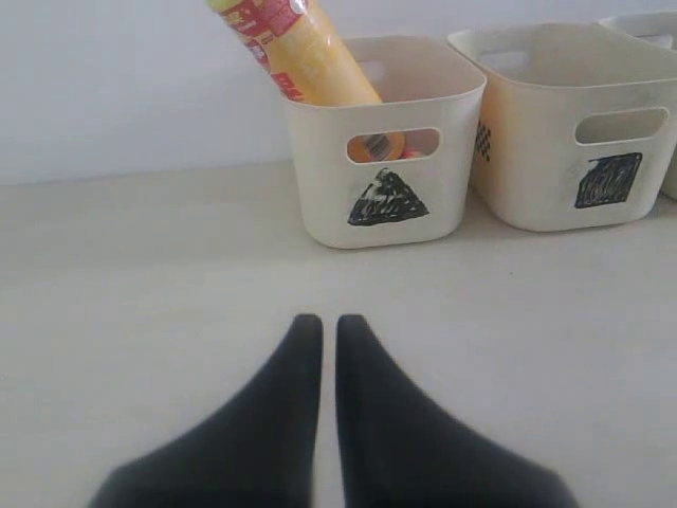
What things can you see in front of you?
I can see light-coloured bins with handle holes, an orange-yellow tube-shaped item with red markings, a pale surface, a wall and my gripper fingers.
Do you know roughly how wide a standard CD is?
A standard CD is about 12 centimetres across.
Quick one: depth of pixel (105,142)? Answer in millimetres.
641 mm
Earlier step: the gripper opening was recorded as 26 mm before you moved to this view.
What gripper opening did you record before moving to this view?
The gripper opening was recorded as 26 mm.
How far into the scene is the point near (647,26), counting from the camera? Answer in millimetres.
614 mm
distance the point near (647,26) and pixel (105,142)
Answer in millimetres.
658 mm
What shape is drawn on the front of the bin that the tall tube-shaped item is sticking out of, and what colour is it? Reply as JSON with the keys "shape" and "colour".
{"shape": "triangle", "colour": "black"}
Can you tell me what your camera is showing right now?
My camera shows a pale surface with a row of light-coloured bins near a wall, and the dark fingers of my gripper at the bottom of the view.
